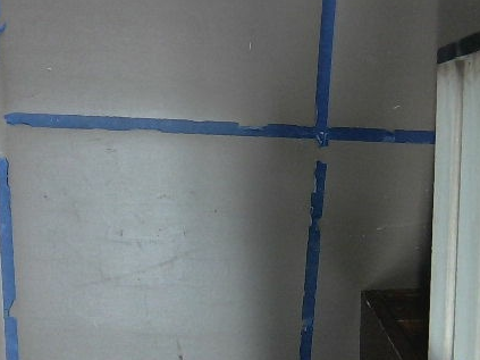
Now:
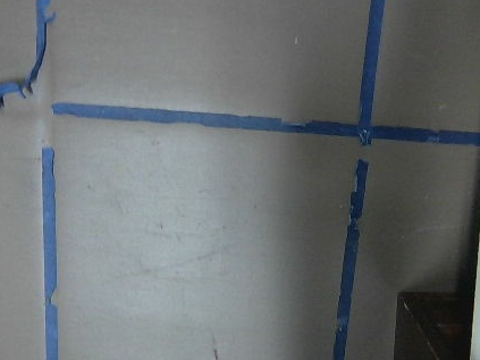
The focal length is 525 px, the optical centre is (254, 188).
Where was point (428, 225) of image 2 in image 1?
[387, 223]
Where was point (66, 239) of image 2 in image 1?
[24, 250]
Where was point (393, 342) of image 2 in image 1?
[357, 340]
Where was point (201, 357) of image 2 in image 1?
out of view
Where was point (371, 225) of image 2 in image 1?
[331, 225]
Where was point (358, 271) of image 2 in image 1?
[320, 272]
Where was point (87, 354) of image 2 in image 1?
out of view
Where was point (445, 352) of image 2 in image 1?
[405, 349]
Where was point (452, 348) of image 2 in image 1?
[412, 344]
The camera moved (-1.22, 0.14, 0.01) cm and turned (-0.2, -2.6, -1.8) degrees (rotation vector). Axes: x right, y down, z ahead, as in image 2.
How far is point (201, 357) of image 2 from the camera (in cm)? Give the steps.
Same point in image 1: out of view, so can't triangulate
Depth by eye: about 42.6 cm
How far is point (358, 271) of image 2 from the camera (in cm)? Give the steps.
Same point in image 1: (320, 272)
Lens distortion: small
Without the rotation = (320, 272) rotated by (0.2, 2.6, 1.8) degrees = (342, 273)
Shift in x = 342 - 358 = -16 px
Pixels from centre = 342 - 254 = 88 px
Depth = (focal length * move right - pixels from centre * move ahead) / shift = (525 * (-1.22) - 88 * 0.01) / (-16) = (-640.5 - 0.88) / (-16) = -641.38 / (-16) = 40.1 cm
